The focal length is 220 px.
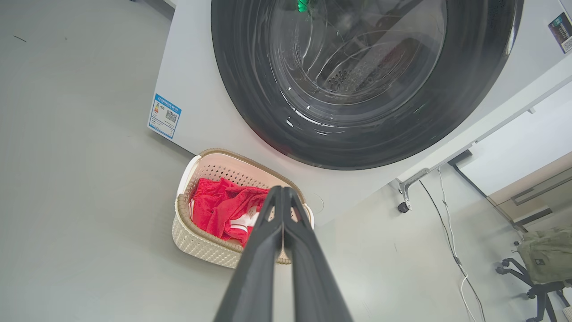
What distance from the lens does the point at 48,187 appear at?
39.8cm

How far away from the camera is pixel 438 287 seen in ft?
3.14

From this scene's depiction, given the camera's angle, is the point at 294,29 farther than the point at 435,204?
No

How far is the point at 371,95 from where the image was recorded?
1.508 feet

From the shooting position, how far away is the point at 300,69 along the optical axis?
1.512 feet

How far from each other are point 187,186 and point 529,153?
13.047ft

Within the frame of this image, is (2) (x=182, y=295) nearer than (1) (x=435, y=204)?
Yes

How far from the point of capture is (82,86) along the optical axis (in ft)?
1.89

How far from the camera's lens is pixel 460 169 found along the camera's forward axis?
302.2 centimetres

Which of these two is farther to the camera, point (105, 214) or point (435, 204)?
point (435, 204)

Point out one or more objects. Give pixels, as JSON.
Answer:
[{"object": "bag", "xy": [547, 252]}]

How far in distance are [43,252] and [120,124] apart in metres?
0.34

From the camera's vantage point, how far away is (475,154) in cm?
284.1

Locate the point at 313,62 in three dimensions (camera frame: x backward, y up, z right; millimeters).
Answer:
(-452, 195, 60)

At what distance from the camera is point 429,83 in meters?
0.39

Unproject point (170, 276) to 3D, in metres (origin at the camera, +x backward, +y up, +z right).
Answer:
(-0.423, -0.229, -0.221)

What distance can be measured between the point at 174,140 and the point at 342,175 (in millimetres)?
452

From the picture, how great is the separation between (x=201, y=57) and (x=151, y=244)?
38.9 centimetres
